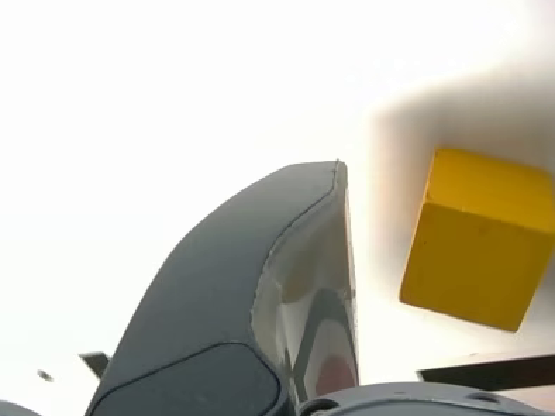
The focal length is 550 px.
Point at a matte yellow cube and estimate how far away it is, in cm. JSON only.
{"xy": [481, 236], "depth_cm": 16.3}
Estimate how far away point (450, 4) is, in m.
0.169
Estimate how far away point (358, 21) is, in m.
0.178
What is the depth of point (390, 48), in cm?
18.0
